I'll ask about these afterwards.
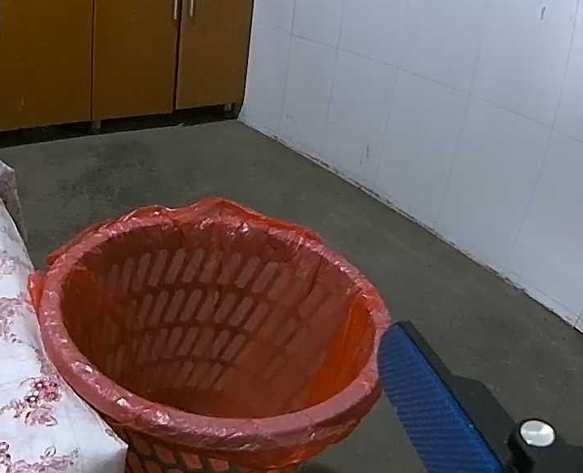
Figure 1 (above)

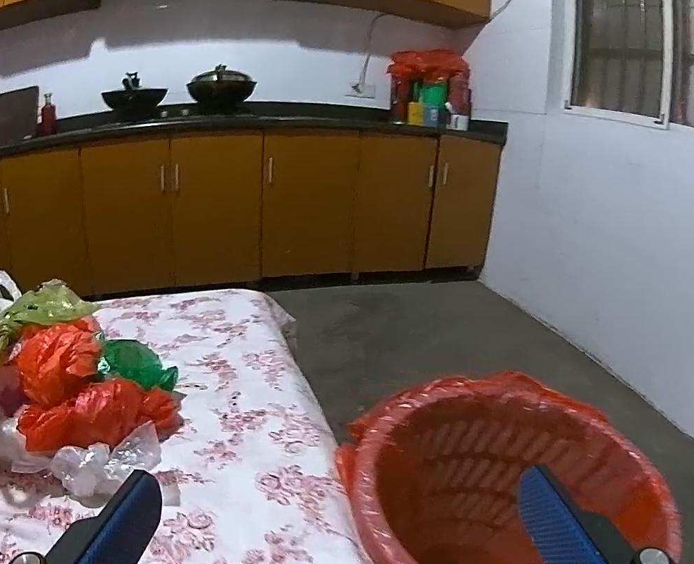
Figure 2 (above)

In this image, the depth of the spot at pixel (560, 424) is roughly 38.0 cm.
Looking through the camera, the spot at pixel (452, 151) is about 194.2 cm away.
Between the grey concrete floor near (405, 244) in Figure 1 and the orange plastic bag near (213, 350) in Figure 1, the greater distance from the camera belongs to the grey concrete floor.
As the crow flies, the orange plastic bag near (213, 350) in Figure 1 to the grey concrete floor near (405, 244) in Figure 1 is 112.2 cm.
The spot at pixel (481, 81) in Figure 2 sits 211.6 cm from the camera.
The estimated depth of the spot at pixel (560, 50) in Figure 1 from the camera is 118.0 cm.
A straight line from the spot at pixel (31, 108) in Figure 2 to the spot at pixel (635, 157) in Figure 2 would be 270.4 cm long.
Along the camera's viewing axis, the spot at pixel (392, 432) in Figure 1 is 91.5 cm out.
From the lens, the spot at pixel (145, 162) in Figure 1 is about 180.0 cm away.
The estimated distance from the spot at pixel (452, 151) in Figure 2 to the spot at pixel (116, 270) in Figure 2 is 159.4 cm.
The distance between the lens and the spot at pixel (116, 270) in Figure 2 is 163.0 cm.
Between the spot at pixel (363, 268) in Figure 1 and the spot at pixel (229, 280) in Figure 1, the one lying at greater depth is the spot at pixel (363, 268) in Figure 1.
